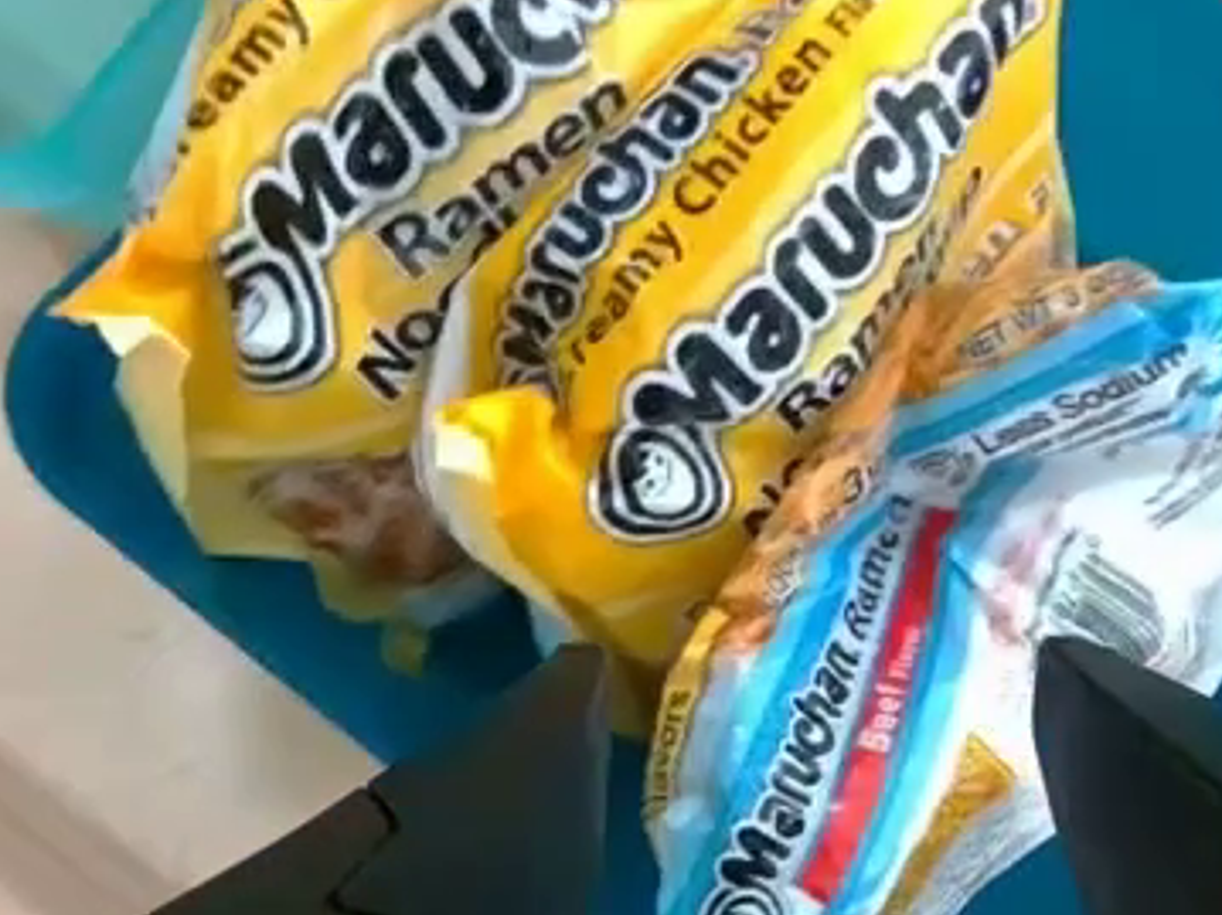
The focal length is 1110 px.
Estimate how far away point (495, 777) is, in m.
0.077
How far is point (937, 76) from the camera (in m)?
0.150
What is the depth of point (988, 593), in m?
0.144
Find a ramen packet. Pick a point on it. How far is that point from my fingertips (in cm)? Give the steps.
Where the fingertips would meet: pixel (849, 700), depth ≈ 10.9 cm
Ramen packet: pixel (822, 178), depth ≈ 14.5 cm
Ahead = object depth - fingertip depth = 14.5 - 10.9 = 3.6 cm
Right of the fingertips ≈ 0.0 cm
Down from the fingertips ≈ -6.2 cm
Total distance = √(ahead² + right² + down²) = √(3.6² + 0.0² + (-6.2)²) = 7.2 cm
